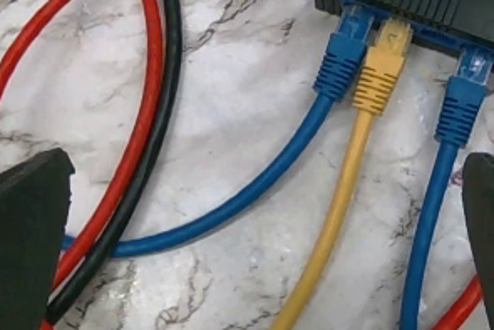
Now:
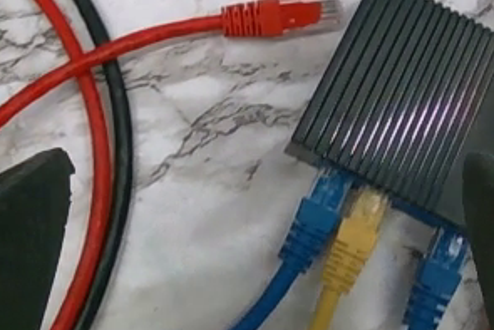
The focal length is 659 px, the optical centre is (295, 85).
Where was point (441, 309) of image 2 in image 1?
[470, 117]
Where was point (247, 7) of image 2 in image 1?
out of view
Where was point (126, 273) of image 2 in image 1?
[182, 125]
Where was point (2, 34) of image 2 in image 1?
out of view
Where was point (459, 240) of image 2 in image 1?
[481, 55]
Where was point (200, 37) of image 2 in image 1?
out of view
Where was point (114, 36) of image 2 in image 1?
out of view
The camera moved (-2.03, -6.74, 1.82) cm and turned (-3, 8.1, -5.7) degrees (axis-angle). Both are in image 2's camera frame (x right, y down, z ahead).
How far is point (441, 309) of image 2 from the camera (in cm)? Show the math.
Same point in image 1: (470, 117)
Lens distortion: small
Corrected for the turn = (470, 117) rotated by (3, -8.1, 5.7) degrees = (371, 94)
Disparity in y = 94 - 309 = -215 px
Pixels from centre = 94 - 85 = 9 px
Depth = (focal length * move down - pixels from centre * move ahead) / disparity = (659 * (-6.74) - 9 * 1.82) / (-215) = (-4441.66 - 16.38) / (-215) = -4458.04 / (-215) = 20.7 cm
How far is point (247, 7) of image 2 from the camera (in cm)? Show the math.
Same point in image 1: out of view, so can't triangulate
Depth: about 23.3 cm
